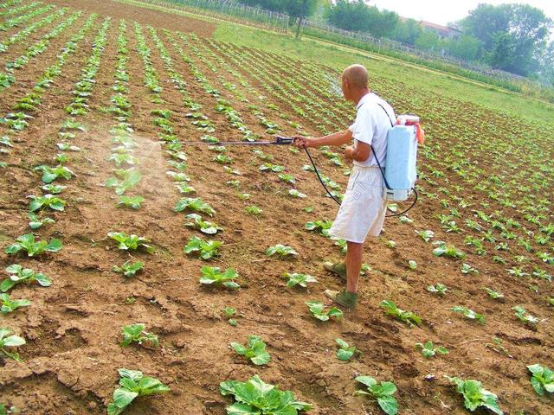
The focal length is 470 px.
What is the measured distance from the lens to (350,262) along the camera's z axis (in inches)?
172

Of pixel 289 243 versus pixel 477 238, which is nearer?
pixel 289 243

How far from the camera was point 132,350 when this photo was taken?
325 cm

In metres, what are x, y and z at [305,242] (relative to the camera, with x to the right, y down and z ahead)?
(0.34, 0.43, 5.71)

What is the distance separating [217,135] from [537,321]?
20.0 feet

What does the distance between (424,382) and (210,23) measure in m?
33.2

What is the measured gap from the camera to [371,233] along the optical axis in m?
4.56

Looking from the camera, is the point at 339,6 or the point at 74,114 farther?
the point at 339,6

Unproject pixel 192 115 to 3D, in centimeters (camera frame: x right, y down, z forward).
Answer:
(-175, -192, 971)

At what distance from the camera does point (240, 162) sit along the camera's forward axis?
25.8 feet

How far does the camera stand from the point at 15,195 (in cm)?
502

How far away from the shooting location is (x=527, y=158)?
1480 centimetres

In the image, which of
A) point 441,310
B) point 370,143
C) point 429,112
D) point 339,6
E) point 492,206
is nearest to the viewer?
point 370,143

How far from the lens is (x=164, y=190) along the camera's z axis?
5.98 m

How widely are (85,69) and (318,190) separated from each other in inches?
276

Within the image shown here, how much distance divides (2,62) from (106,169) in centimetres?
614

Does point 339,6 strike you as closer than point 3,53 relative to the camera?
No

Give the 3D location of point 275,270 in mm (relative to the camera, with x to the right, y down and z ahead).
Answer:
(-14, 656, 4887)

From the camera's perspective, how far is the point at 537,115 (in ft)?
98.5

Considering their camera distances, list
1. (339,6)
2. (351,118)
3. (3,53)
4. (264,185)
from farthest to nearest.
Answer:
(339,6)
(351,118)
(3,53)
(264,185)

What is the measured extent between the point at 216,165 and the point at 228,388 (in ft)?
15.6

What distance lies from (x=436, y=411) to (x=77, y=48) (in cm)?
1373

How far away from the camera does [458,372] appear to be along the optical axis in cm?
396
